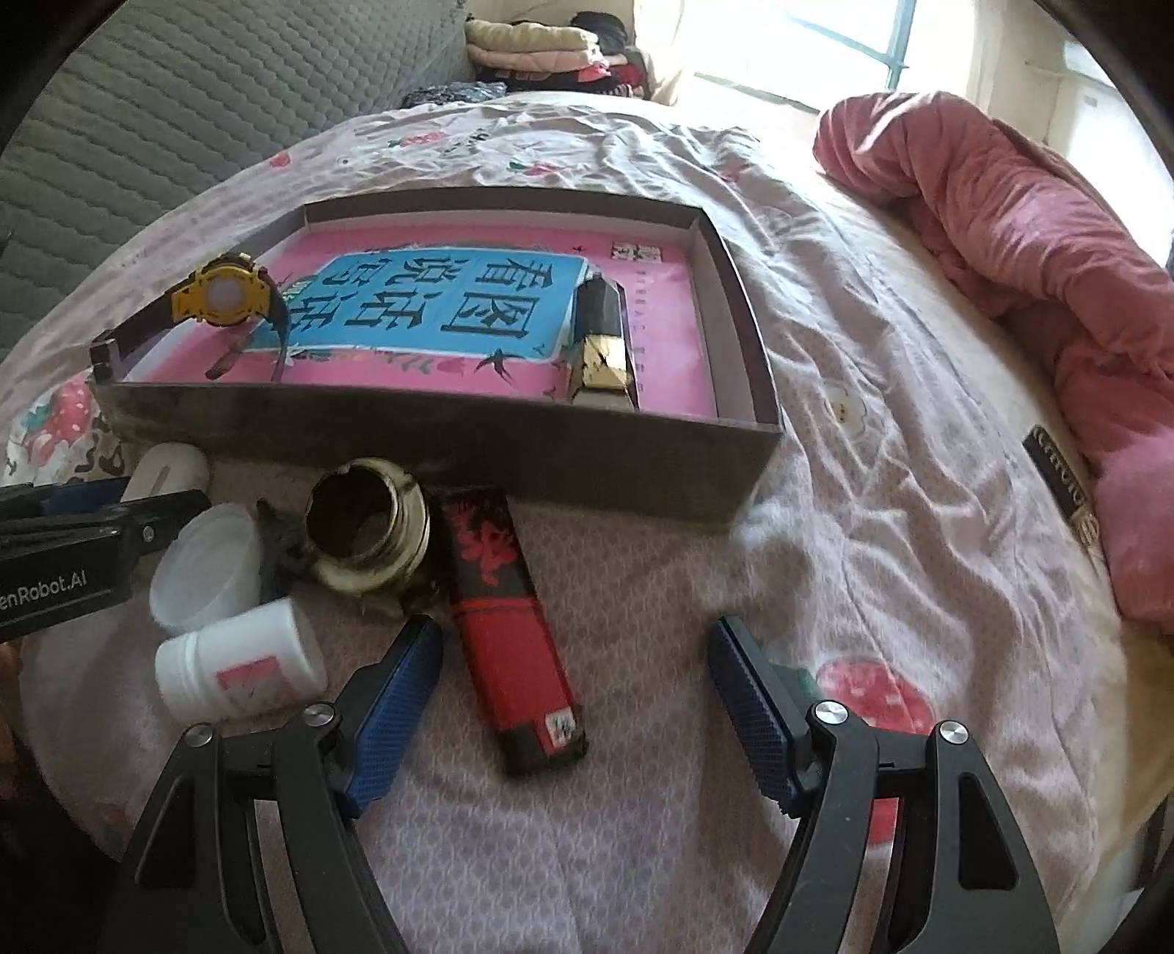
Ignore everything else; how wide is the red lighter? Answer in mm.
About 23 mm, judging by the image.
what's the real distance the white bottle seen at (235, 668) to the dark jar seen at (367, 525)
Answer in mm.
About 54 mm.
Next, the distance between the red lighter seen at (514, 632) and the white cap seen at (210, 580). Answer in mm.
Roughly 99 mm in a straight line.
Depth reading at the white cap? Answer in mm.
Somewhere near 105 mm.
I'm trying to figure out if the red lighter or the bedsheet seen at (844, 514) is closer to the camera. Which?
The red lighter is the nearer one.
